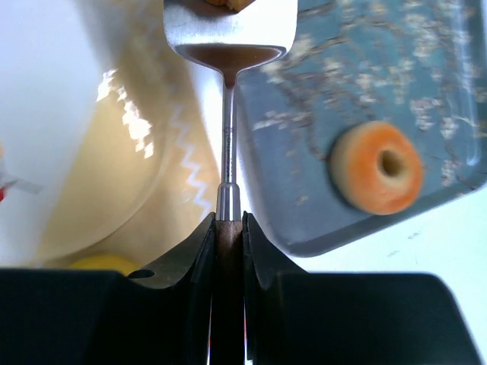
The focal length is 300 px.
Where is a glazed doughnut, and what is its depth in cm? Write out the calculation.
Location: (377, 167)
Edges: (350, 129), (404, 209)
Apparent size = √((404 - 350)² + (209 - 129)²) = 97 px
Actual size ≈ 9.5 cm
Distance from the camera = focal length × actual size / apparent size = 300 × 9.5 / 97 = 29.4 cm
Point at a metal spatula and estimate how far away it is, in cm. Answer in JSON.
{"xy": [227, 114], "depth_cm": 12.4}
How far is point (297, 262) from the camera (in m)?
0.296
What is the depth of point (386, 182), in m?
0.272
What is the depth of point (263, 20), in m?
0.126
